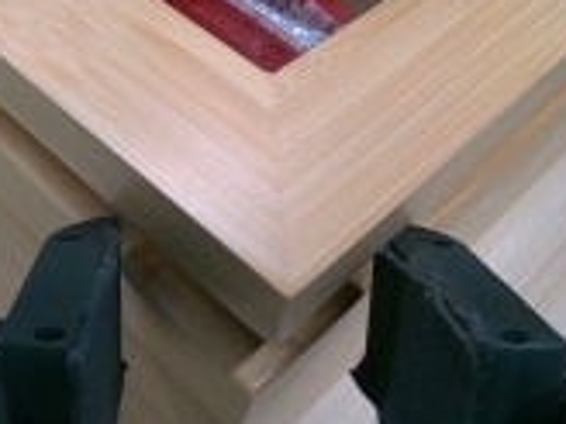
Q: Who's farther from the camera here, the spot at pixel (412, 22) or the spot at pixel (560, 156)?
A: the spot at pixel (560, 156)
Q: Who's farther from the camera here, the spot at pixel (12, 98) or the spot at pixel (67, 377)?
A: the spot at pixel (12, 98)
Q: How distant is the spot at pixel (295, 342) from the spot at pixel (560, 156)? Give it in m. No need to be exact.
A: 0.17m
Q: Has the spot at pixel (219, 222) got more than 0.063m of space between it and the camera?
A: yes
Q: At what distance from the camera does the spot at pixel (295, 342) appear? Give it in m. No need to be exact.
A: 0.09m
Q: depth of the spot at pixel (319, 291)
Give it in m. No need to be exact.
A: 0.08m
